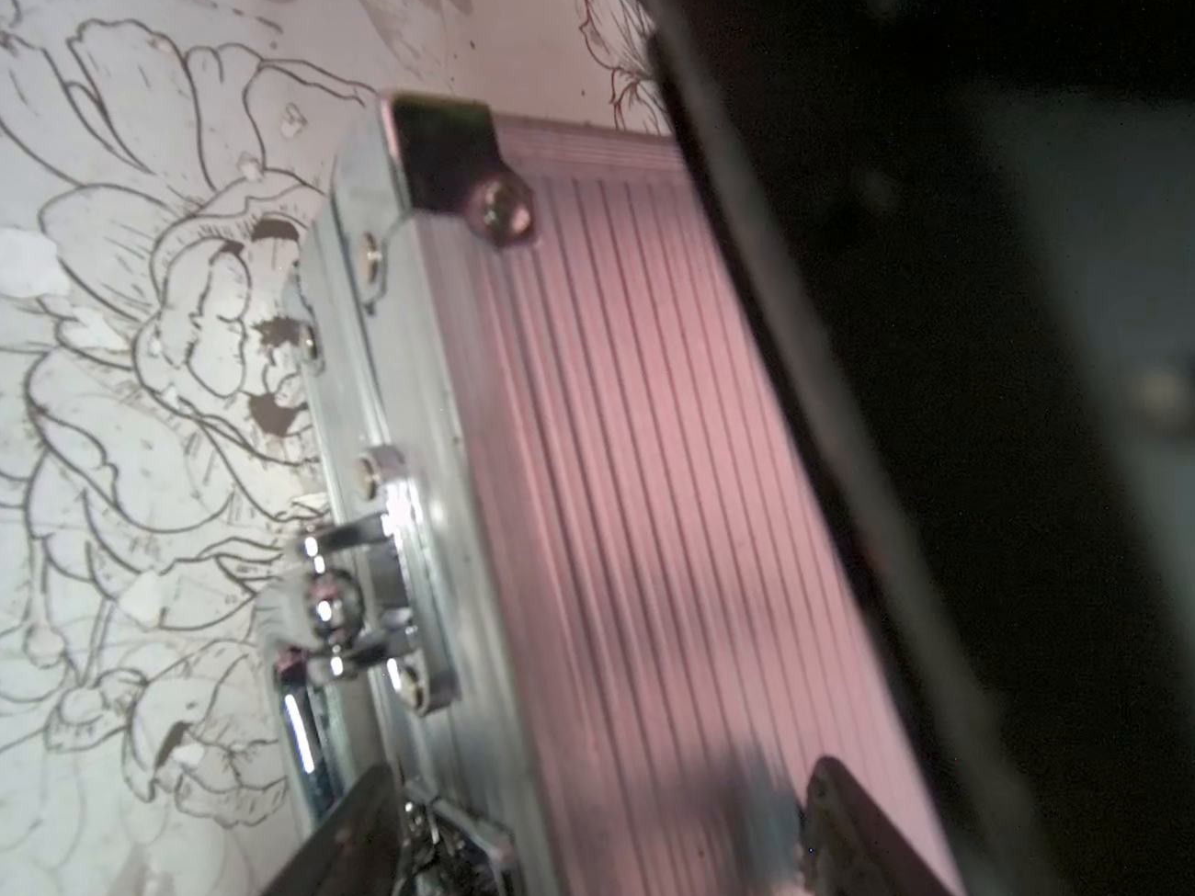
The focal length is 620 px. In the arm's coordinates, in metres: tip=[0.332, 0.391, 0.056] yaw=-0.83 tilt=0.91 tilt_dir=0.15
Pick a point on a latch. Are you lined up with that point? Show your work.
Latch: at (449, 886)
Going straight down, the gripper lands at: (605, 802)
Offset right in the image ≈ -0.025 m
Offset up in the image ≈ -0.006 m
Image right, in the arm's axes = (cos(yaw), sin(yaw)) = (cos(-0.83), sin(-0.83)) = (0.675, -0.738)
Image up, in the arm's axes = (-sin(yaw), cos(yaw)) = (0.738, 0.675)
Move = offset right * image right + offset up * image up = -0.025 * (0.675, -0.738) + (-0.006) * (0.738, 0.675) = (-0.021, 0.014) m
Target = tip + move = (0.332, 0.391) + (-0.021, 0.014) = (0.311, 0.405) m
Distance to move = sqrt((-0.021)^2 + 0.014^2) = 0.025 m
Lined up (within 0.02 m)? 0.025 >= 0.02, so no
